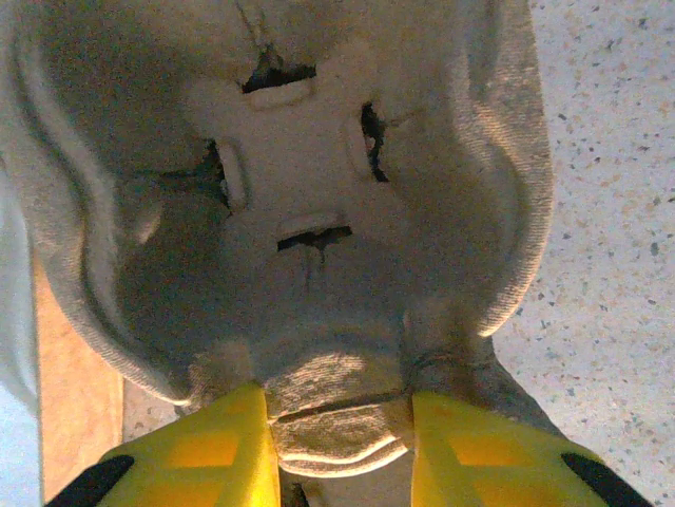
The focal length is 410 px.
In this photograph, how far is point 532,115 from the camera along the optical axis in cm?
7.9

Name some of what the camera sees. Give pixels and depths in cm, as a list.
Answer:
- pulp carrier [316,211]: 11.9 cm

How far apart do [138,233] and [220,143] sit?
3.9cm

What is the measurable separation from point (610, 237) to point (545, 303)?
0.038 metres

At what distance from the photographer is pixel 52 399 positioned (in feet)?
0.405

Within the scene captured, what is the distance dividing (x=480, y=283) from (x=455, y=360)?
1.9 centimetres

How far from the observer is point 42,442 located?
122 mm

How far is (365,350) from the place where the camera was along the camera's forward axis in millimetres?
87

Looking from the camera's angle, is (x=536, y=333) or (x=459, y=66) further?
(x=536, y=333)

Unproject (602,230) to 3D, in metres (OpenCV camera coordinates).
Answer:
(0.110, -0.011, 0.170)

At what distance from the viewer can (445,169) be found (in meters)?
0.092

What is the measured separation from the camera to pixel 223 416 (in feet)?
0.250

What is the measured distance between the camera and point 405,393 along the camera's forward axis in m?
0.089

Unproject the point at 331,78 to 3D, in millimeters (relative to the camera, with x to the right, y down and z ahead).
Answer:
(-2, -50, 114)

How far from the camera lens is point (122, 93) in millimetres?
91

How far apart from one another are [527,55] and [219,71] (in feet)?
0.240

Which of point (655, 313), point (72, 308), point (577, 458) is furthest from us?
point (655, 313)

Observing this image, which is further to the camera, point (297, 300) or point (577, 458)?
point (297, 300)
